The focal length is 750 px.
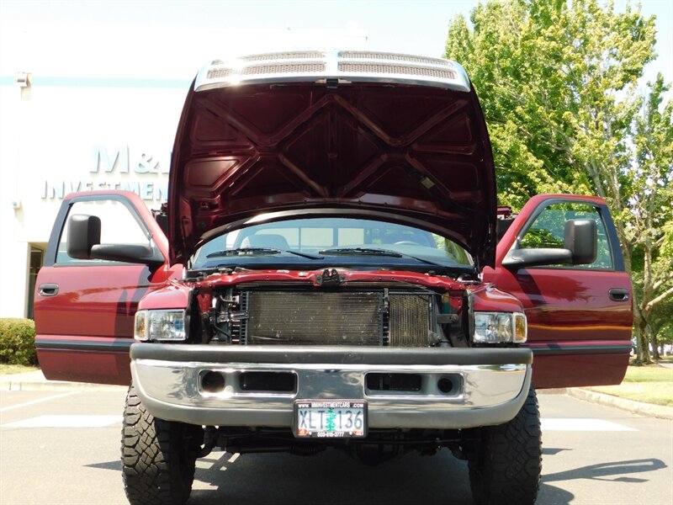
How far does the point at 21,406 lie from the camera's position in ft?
32.1

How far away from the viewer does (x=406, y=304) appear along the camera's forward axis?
12.6 feet

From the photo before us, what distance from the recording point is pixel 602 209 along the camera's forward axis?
5.67 m

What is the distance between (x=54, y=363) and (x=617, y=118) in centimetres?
1545

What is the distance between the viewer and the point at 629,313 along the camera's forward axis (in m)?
5.21

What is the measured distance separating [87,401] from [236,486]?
21.1ft

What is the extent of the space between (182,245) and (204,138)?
0.70 m

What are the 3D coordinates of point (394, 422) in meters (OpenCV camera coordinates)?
(0.27, 0.78, 3.43)

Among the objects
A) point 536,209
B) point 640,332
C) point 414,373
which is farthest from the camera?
point 640,332

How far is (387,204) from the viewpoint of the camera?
4988 mm

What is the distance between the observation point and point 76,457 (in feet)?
19.8

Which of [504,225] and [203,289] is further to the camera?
[504,225]

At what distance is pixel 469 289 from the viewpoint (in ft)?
12.7

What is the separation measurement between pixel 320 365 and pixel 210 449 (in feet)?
3.84

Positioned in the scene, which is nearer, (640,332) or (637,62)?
(637,62)

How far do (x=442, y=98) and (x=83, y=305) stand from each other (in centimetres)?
276

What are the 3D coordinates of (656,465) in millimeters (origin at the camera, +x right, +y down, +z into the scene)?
(2576, 1716, 6035)

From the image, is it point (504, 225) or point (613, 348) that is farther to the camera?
point (504, 225)

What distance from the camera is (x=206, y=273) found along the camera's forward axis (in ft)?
14.0

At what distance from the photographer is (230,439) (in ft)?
13.2

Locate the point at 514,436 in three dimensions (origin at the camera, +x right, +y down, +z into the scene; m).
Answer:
(0.93, 0.96, 3.90)

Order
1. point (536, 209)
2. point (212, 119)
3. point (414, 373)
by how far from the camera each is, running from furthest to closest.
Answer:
1. point (536, 209)
2. point (212, 119)
3. point (414, 373)

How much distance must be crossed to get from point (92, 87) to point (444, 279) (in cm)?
1904
